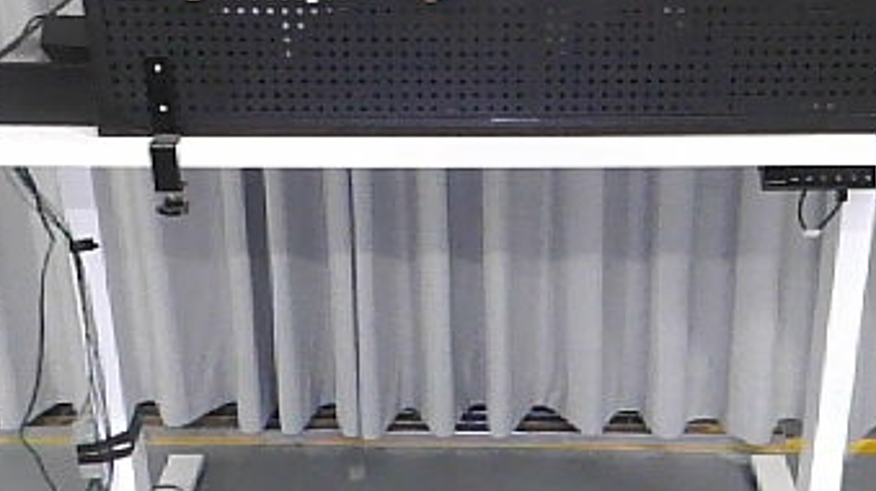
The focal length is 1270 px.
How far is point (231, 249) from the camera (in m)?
2.245
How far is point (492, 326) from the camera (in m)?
2.275
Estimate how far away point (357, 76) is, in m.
1.395
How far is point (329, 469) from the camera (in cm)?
235.0
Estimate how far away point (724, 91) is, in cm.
139.3
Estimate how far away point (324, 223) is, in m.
2.258
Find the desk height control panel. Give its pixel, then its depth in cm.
(794, 174), 139.8 cm
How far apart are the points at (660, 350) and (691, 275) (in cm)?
14.9
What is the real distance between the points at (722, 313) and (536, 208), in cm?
38.8
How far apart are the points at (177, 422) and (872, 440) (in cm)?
131.4
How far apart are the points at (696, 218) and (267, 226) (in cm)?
74.5
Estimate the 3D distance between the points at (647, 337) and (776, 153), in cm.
93.7
